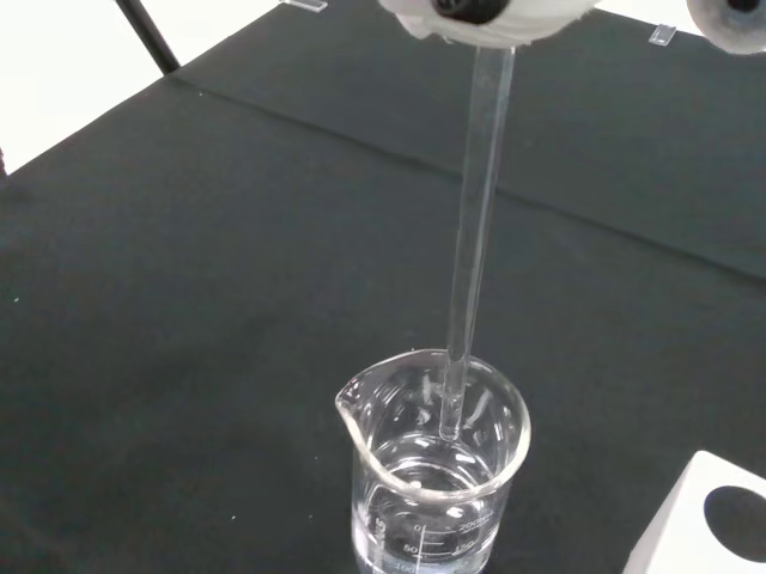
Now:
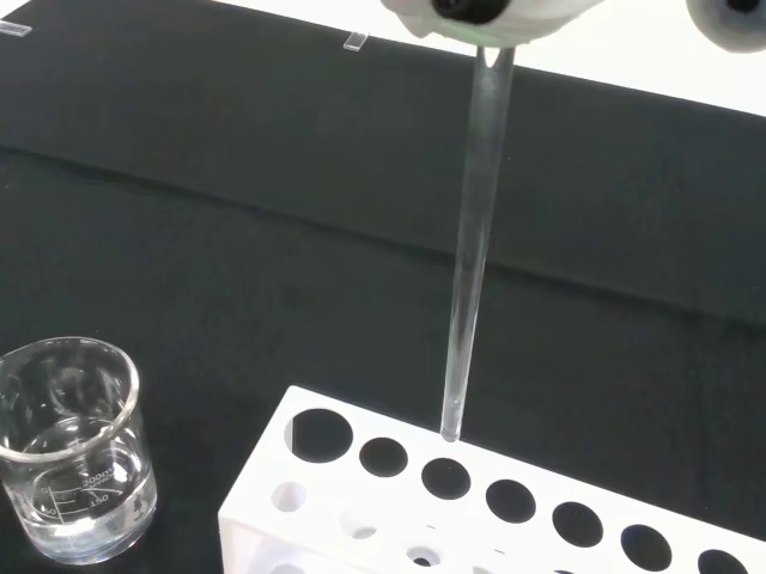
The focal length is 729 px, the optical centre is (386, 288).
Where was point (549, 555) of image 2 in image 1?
out of view
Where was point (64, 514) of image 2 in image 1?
[425, 555]
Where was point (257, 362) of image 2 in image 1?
[585, 396]
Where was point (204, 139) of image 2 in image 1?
[504, 132]
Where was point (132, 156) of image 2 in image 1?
[432, 145]
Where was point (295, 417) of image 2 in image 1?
[709, 493]
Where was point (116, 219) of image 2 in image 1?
[421, 212]
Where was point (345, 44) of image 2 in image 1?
[652, 39]
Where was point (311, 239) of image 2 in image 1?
[633, 257]
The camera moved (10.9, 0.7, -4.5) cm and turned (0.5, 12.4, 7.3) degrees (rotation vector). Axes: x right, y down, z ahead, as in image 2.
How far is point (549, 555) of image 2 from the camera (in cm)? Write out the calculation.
Same point in image 1: out of view, so can't triangulate
Depth by eye ≈ 29.9 cm
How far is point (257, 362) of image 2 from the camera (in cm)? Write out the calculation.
Same point in image 1: (585, 396)
Lens distortion: small
Without the rotation = (585, 396) rotated by (-0.5, -12.4, -7.3) degrees = (435, 383)
Disparity in x = 435 - 257 = 178 px
Pixels from centre = 435 - 386 = 49 px
Depth = (focal length · move right - pixels from centre · move ahead) / disparity = (729 · 10.9 - 49 · (-4.5)) / 178 = (7946.1 - (-220.5)) / 178 = 8166.6 / 178 = 45.9 cm
